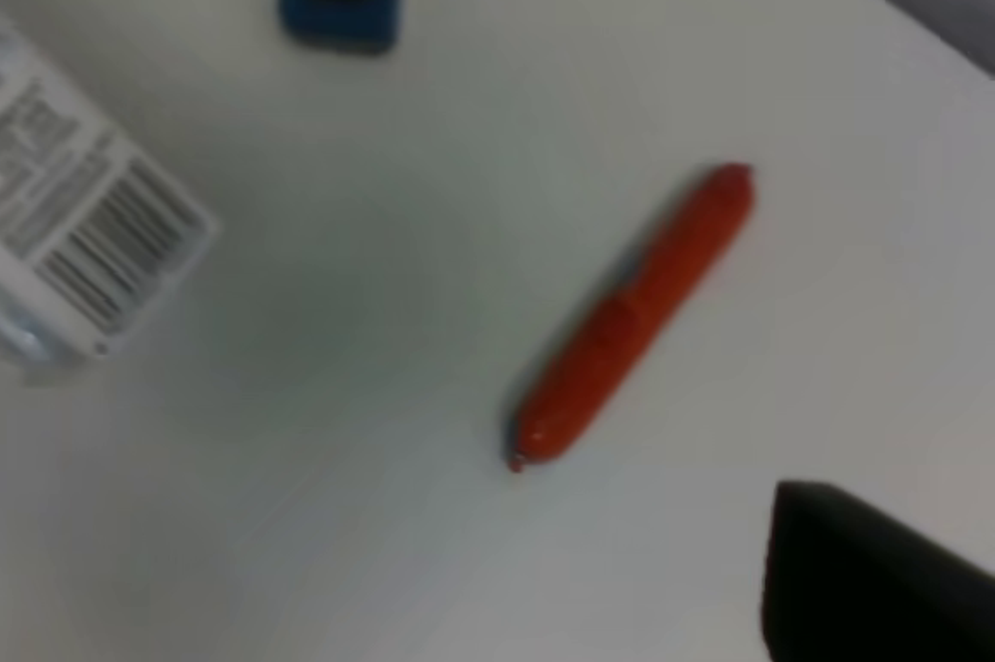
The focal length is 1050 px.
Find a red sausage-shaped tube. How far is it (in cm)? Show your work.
Location: (615, 337)
Edge pixels: (511, 468), (749, 166)
Size in the image = sqrt((749 - 511)**2 + (468 - 166)**2) = 385 px
Real size ~ 16.6 cm
Distance from the camera = focal length * real size / size in the image = 1050 * 16.6 / 385 = 45.3 cm
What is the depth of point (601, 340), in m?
0.413
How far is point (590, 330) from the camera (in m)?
0.417
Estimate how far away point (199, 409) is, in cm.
42.2
